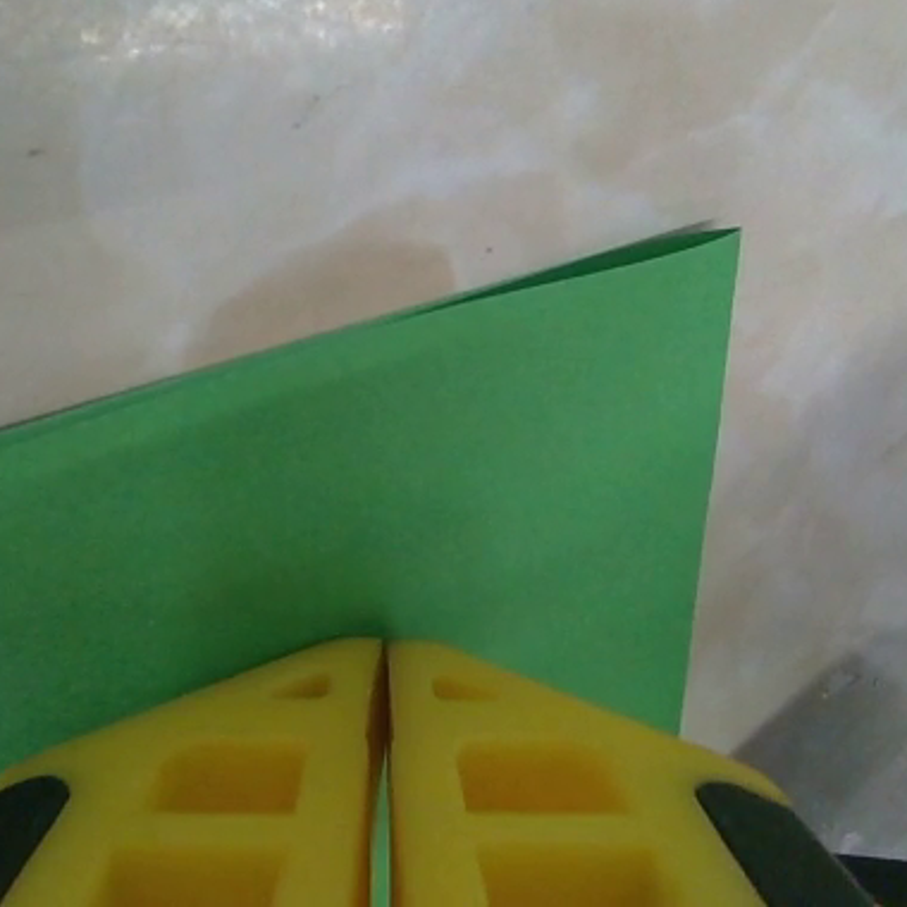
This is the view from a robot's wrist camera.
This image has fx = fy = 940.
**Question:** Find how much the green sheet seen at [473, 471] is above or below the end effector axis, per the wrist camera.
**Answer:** You need 22 mm up.

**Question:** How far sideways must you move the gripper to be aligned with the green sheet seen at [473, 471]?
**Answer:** Roughly 9 mm right.

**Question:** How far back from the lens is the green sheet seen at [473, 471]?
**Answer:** About 89 mm.

